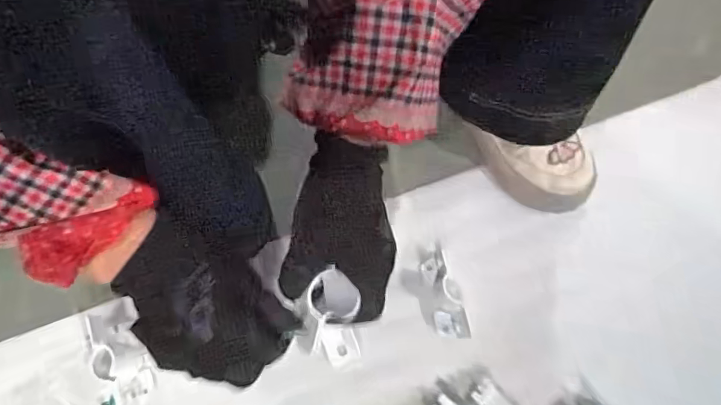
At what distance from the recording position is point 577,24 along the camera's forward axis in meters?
0.39

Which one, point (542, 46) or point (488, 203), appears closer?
point (542, 46)

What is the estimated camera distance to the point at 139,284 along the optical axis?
0.995 ft

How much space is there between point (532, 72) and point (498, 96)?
0.147 ft

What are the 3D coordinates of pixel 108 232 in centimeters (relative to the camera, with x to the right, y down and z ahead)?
(-14.7, 1.7, 27.5)

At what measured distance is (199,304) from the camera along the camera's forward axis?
0.918 feet

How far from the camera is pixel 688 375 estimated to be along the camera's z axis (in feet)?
2.60

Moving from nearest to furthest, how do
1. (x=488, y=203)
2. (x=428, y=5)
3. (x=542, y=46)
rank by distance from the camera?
(x=428, y=5), (x=542, y=46), (x=488, y=203)

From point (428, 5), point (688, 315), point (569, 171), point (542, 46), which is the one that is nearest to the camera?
point (428, 5)

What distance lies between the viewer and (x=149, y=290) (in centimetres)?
30.4

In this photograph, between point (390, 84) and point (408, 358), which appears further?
point (408, 358)

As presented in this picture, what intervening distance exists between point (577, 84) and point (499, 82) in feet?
0.28

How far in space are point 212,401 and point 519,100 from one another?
409 millimetres

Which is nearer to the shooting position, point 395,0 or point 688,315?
point 395,0

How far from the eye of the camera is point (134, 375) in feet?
1.44

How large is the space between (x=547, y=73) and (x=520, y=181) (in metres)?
0.12

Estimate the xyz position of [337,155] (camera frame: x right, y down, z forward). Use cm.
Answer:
(-1.4, -3.0, 30.1)

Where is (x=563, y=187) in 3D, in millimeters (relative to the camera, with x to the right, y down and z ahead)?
(200, -15, 466)

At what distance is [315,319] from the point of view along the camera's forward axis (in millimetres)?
327

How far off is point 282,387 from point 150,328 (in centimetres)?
17.6

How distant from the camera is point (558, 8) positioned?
404 mm

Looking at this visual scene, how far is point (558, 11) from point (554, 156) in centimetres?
14.1

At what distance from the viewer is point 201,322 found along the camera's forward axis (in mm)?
278
